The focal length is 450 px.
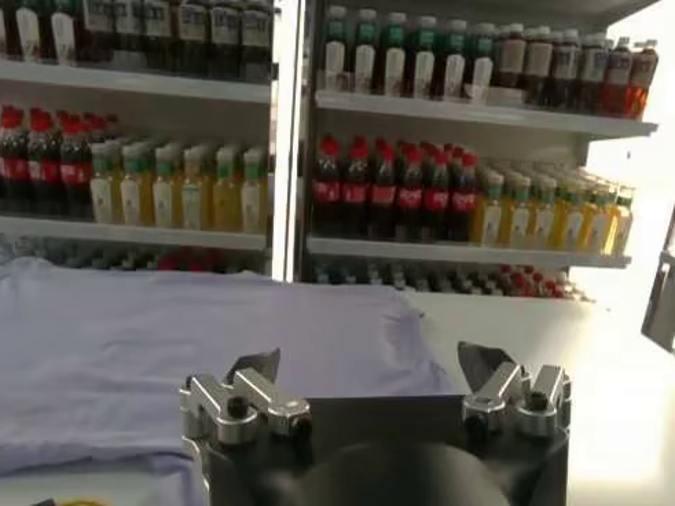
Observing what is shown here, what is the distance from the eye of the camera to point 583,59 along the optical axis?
43.60 inches

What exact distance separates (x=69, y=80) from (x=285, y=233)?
61.6cm

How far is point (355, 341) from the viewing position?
49.3 cm

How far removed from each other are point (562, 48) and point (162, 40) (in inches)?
38.63

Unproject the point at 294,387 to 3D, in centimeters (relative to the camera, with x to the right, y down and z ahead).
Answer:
(-3.8, 12.0, 40.7)

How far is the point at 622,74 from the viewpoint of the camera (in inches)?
43.93

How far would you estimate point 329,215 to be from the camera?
46.05 inches

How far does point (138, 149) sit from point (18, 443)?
966 mm

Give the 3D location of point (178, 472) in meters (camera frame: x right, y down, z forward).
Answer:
(-0.105, 0.145, 0.301)

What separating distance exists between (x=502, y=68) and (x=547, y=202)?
1.197 ft

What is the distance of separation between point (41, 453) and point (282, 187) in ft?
2.578

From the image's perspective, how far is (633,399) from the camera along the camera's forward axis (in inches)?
16.68

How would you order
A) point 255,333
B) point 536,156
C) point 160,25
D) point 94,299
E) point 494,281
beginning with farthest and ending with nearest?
point 536,156, point 494,281, point 160,25, point 94,299, point 255,333

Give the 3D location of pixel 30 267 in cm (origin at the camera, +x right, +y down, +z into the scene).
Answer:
(-41.7, 2.0, 63.2)

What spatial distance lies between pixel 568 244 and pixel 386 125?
2.144 ft

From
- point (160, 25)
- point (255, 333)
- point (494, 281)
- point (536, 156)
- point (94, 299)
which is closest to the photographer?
point (255, 333)

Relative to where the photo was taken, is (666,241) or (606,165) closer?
(666,241)

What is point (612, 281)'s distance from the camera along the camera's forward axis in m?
1.548

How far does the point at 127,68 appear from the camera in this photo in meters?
1.093

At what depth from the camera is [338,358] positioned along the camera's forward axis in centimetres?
45.9

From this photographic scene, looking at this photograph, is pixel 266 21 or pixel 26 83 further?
pixel 26 83

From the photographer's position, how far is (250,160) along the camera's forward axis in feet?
3.727

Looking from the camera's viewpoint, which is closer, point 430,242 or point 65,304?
point 65,304
